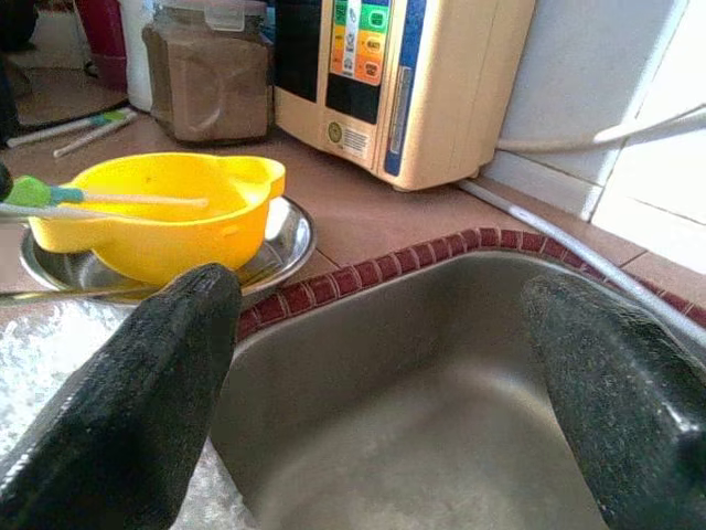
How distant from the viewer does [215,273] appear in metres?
0.093

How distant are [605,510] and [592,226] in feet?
1.304

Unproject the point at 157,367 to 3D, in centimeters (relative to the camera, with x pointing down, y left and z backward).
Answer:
(1.6, 2.8, -6.4)

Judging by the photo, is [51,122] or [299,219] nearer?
[299,219]

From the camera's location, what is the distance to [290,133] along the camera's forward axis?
1.586 ft

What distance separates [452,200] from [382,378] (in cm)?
18.0

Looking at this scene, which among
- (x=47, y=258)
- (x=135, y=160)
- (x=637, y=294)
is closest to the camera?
(x=47, y=258)

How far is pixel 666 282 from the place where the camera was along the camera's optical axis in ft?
1.113

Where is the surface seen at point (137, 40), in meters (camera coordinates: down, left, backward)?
(-0.254, 0.247, -0.510)

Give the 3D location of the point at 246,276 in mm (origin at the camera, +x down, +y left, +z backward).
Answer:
(11, 60, -255)

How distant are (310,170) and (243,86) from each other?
11.2 cm

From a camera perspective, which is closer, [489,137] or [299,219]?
[299,219]

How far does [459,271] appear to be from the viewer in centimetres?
36.9

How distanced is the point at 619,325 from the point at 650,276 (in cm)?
33.6

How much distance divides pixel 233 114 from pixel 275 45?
0.086m

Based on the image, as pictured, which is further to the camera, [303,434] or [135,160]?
[303,434]

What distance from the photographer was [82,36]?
0.675 meters

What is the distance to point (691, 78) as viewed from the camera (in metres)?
0.339

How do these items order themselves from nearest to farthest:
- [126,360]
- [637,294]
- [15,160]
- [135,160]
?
[126,360], [135,160], [637,294], [15,160]

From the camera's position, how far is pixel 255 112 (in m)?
0.475

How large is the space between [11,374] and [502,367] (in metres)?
0.364

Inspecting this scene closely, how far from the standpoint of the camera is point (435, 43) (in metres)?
0.324

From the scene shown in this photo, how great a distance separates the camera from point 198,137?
0.455 metres
